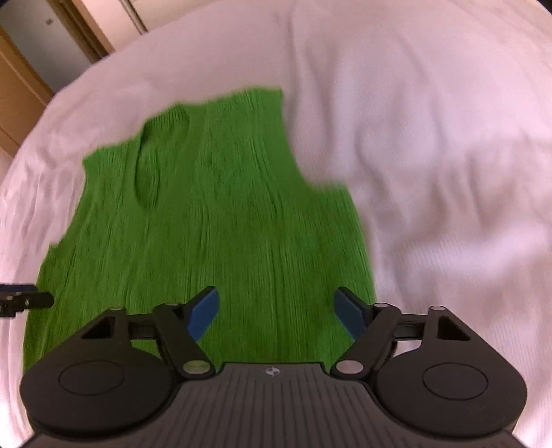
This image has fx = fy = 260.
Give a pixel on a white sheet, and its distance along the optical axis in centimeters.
(431,172), 22.7 cm
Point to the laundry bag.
not in frame
